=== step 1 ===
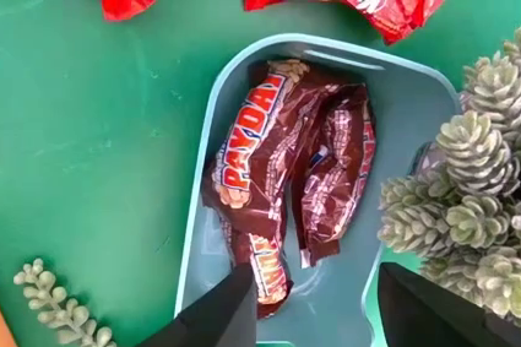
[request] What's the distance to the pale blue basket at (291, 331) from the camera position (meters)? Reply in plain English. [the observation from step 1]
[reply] Depth: 0.225 m.
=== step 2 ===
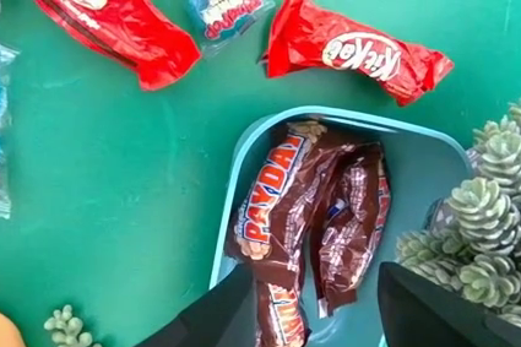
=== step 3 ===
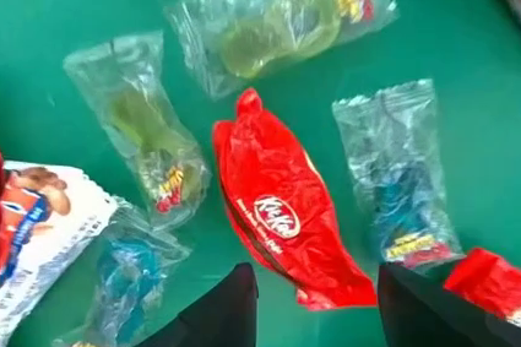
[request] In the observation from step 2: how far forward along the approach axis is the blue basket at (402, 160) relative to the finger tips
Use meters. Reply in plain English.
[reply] 0.105 m.
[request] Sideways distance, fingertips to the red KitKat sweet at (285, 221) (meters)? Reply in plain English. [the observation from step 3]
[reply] Approximately 0.008 m left.
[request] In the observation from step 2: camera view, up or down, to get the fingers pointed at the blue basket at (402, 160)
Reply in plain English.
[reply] Up, toward the blue basket at (402, 160).
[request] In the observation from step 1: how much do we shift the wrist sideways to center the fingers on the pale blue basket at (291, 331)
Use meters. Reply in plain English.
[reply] I'd say 0.003 m left.
